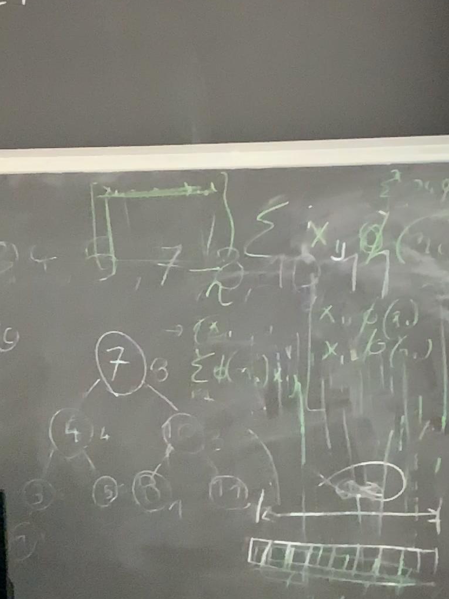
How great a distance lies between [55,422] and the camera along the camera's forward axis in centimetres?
148

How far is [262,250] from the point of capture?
1390 mm

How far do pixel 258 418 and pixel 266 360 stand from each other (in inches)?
3.6

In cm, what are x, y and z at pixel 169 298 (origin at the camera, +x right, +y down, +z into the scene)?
(-8, 0, 142)

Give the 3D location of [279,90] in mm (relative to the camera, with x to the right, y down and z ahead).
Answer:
(85, -319, 1467)

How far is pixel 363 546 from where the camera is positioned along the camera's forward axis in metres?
1.43

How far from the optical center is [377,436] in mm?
1405

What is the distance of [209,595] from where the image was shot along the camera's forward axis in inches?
58.4

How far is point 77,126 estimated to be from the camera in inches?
60.2

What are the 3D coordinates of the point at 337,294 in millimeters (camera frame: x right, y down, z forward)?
(164, -7, 1383)

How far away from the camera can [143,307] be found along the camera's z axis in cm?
143

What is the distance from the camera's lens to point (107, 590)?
1.51 m

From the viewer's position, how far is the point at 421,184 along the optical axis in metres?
1.35

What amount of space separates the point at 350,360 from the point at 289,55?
473 millimetres
